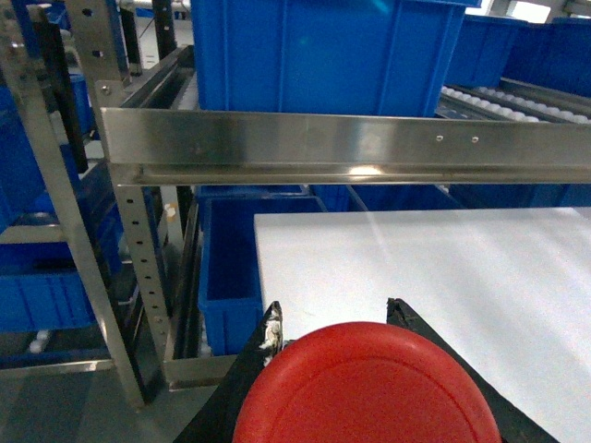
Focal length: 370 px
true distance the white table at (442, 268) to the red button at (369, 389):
517 millimetres
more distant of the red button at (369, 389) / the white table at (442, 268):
the white table
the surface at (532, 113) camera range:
857 millimetres
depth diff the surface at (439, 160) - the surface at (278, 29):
124 millimetres
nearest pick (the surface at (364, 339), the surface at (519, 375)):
the surface at (364, 339)
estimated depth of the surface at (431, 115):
522 millimetres
